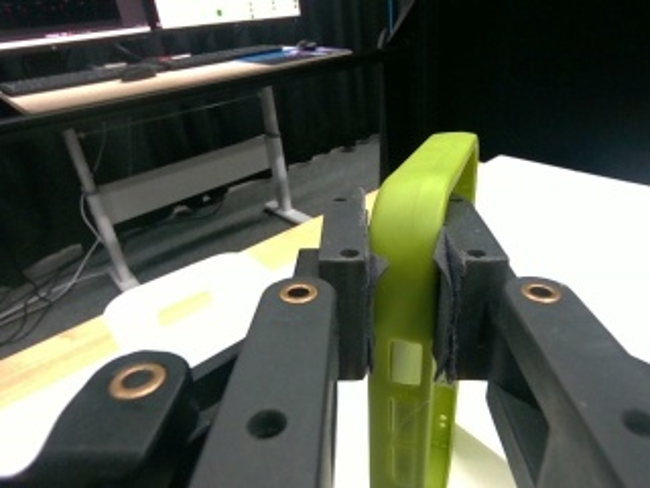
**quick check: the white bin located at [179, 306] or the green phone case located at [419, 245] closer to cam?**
The green phone case.

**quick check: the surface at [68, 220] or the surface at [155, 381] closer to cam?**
The surface at [155, 381].

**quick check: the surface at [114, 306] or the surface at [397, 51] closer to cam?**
The surface at [114, 306].

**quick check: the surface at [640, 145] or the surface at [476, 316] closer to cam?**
The surface at [476, 316].

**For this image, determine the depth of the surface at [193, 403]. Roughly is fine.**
67 millimetres.

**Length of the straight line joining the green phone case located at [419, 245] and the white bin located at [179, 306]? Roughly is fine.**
265 millimetres.

